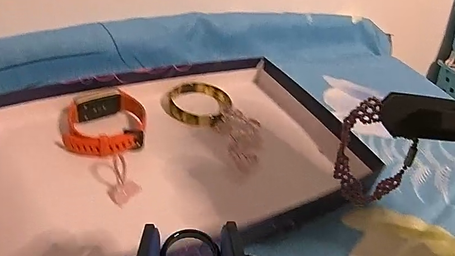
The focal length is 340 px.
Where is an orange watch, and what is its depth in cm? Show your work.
Pixel: (99, 105)
Edges: (67, 122), (145, 122)
Size in the image = 145 − 67 = 78 px
Real size ≈ 6.7 cm
Depth = focal length × real size ÷ size in the image = 340 × 6.7 ÷ 78 = 29.2 cm
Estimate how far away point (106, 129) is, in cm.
28.7
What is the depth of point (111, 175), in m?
0.25
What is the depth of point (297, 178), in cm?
27.0
